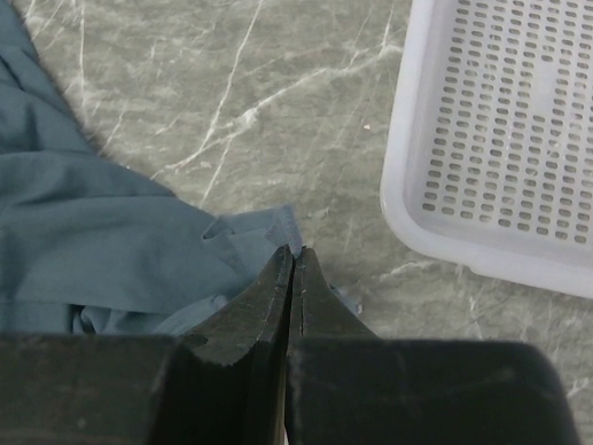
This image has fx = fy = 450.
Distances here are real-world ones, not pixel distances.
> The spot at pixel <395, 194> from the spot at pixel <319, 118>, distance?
5.6 inches
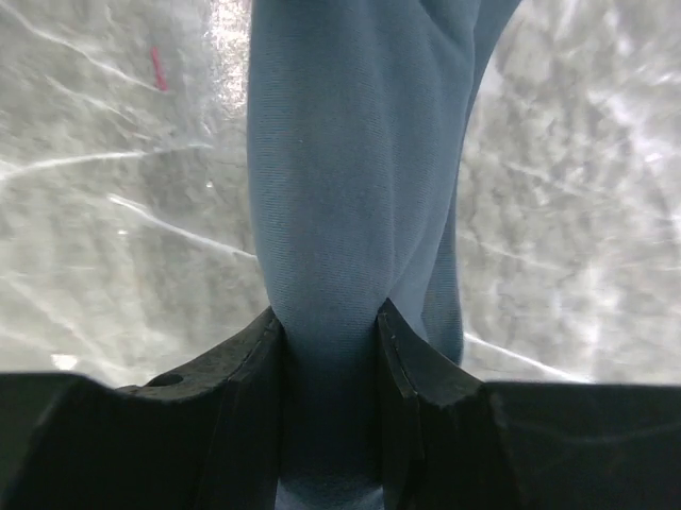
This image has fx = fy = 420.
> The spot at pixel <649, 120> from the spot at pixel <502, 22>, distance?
2.8 inches
